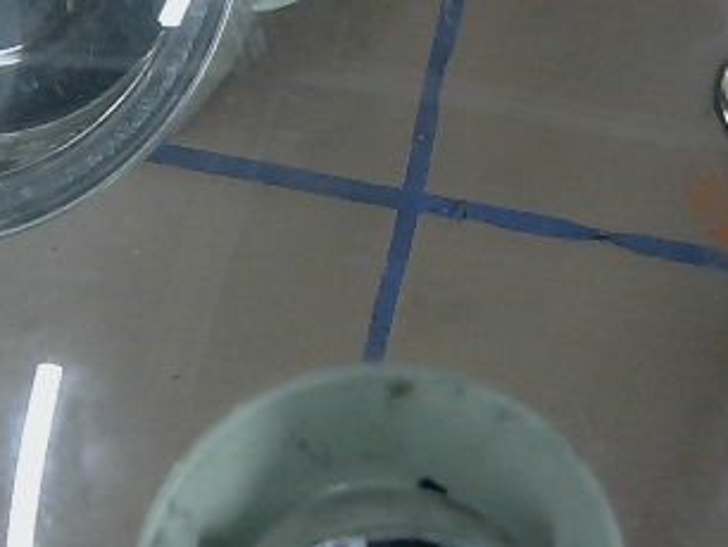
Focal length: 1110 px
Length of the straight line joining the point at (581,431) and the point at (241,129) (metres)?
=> 0.223 m
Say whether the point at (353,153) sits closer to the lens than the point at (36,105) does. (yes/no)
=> No
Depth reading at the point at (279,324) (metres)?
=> 0.533 m
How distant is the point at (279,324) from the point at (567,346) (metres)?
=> 0.139 m
